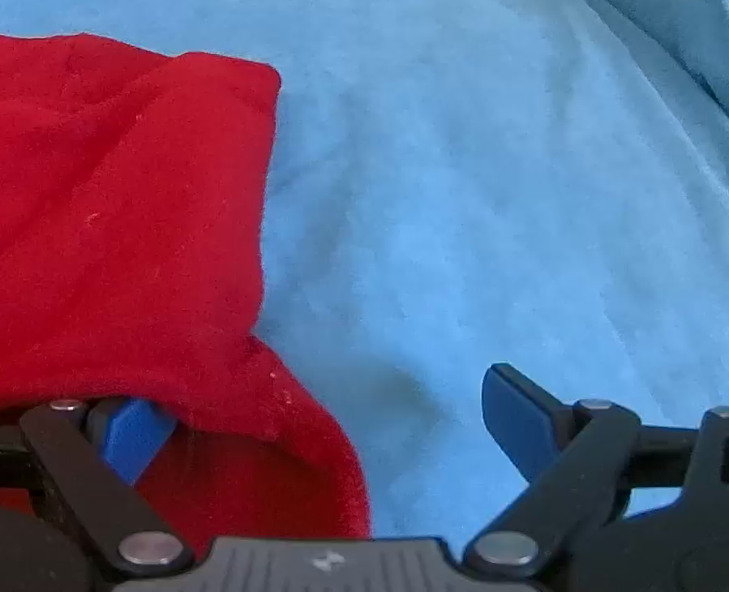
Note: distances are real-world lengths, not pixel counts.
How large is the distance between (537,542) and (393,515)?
2.94 inches

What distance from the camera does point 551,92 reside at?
0.966 feet

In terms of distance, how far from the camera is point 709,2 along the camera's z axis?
11.39 inches

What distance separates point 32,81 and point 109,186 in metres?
0.079

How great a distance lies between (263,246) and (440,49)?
0.181 meters

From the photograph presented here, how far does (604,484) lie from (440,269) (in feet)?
0.418

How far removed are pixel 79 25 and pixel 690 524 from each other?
31.9 centimetres

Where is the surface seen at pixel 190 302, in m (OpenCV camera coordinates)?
(-0.038, 0.002, 0.128)

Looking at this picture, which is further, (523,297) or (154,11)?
(154,11)

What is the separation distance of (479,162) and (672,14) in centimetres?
21.2

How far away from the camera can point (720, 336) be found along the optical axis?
202 millimetres

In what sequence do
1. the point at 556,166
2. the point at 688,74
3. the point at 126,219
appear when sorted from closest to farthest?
the point at 126,219, the point at 556,166, the point at 688,74

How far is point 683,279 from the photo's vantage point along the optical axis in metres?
0.218

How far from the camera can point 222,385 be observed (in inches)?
5.00

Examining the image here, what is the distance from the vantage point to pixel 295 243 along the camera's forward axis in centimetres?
19.1

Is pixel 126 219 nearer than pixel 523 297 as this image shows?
Yes

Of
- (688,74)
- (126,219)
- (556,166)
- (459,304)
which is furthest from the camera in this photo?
(688,74)

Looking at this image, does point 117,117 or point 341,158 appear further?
point 341,158

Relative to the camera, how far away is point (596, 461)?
3.16 inches

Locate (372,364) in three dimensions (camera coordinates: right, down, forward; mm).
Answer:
(2, 19, 166)

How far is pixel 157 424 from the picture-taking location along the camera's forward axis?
0.115m

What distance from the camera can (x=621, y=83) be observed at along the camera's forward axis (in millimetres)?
318

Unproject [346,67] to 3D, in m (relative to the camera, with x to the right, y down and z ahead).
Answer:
(-0.008, -0.109, 0.274)
